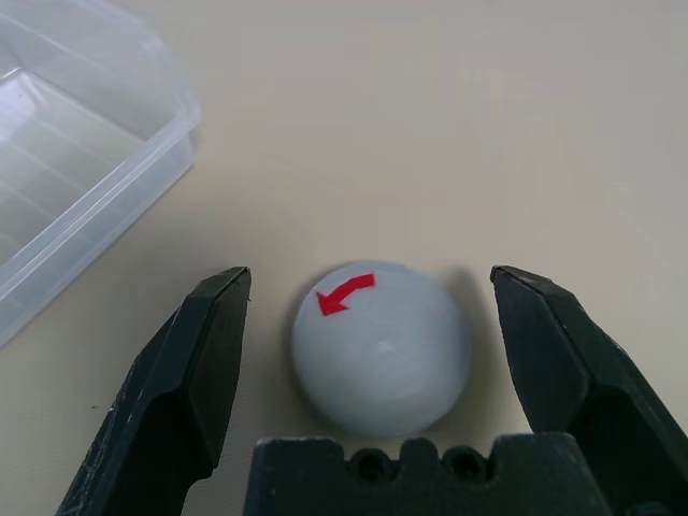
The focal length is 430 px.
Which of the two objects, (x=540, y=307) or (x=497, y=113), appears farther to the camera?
(x=497, y=113)

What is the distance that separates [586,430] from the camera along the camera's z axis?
80 millimetres

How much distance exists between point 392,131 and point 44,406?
0.475ft

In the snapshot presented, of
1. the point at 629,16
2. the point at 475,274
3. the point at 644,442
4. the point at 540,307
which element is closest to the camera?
the point at 644,442

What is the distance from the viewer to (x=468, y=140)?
0.163 m

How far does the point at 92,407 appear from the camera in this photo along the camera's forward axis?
117mm

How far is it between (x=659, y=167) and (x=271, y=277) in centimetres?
15.0

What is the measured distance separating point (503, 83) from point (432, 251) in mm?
92

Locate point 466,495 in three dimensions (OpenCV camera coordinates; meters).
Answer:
(0.017, 0.031, 0.055)

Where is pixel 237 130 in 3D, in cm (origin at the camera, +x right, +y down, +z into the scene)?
(-3.9, -4.8, 16.2)

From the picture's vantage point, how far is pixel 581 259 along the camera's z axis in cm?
13.8

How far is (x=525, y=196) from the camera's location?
150 millimetres

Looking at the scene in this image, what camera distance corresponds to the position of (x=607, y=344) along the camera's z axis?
81mm

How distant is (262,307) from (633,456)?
9.6 centimetres

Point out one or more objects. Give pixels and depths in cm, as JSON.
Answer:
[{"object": "grey round cap", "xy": [381, 349], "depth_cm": 11.8}]

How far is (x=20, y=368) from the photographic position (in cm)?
12.4

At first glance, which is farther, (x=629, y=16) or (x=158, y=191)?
(x=629, y=16)

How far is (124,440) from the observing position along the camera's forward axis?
0.068 meters
